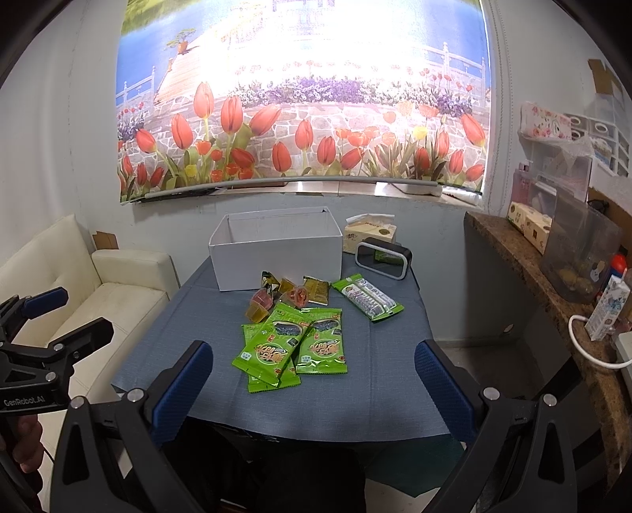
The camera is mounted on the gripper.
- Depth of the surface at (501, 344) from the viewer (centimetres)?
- It's 104.7 centimetres away.
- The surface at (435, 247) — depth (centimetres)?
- 81.8 centimetres.
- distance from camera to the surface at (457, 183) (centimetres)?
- Maybe 72.6 centimetres.
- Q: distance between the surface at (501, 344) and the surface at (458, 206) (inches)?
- Looks like 36.8 inches.
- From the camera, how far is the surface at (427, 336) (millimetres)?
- It's 412 millimetres away.
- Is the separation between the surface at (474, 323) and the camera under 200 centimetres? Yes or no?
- yes
